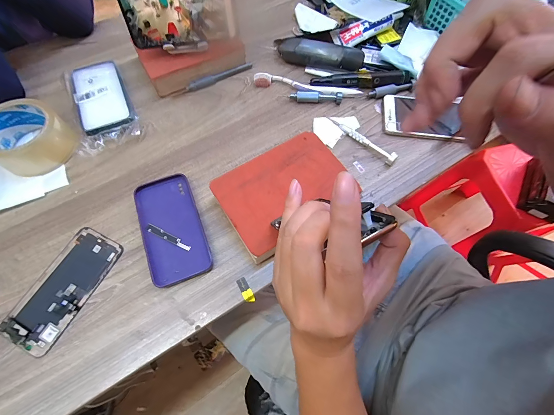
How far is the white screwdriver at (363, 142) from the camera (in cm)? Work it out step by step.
Opposite edges: (329, 117), (393, 163)
True size across the line of sight ≈ 12.0 cm
Size in the image = sqrt((393 - 329)^2 + (163 - 117)^2) = 79 px
Focal length ≈ 260 px
Depth = focal length * true size / size in the image = 260 * 12.0 / 79 = 39.5 cm
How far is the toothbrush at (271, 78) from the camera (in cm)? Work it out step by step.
Opposite edges: (253, 79), (362, 91)
True size across the line of sight ≈ 18.3 cm
Size in the image = sqrt((362 - 253)^2 + (91 - 79)^2) = 110 px
Depth = focal length * true size / size in the image = 260 * 18.3 / 110 = 43.3 cm
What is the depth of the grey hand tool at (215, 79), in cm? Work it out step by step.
Opposite edges: (186, 89), (252, 67)
True size across the line of sight ≈ 11.9 cm
Size in the image = sqrt((252 - 186)^2 + (89 - 67)^2) = 70 px
Depth = focal length * true size / size in the image = 260 * 11.9 / 70 = 44.2 cm
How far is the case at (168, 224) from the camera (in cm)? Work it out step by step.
Opposite edges: (154, 180), (185, 280)
True size across the line of sight ≈ 13.6 cm
Size in the image = sqrt((185 - 154)^2 + (280 - 180)^2) = 105 px
Depth = focal length * true size / size in the image = 260 * 13.6 / 105 = 33.7 cm
